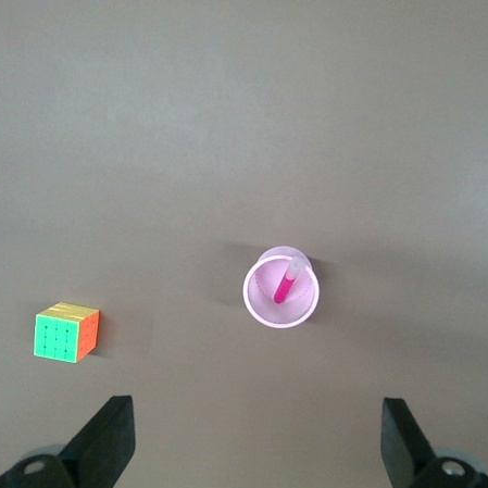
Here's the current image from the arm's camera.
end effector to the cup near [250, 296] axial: 36.2 centimeters.
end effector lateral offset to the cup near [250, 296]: 3.3 centimeters to the left.
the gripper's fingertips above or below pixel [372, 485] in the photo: Above.
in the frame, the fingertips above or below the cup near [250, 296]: Below.
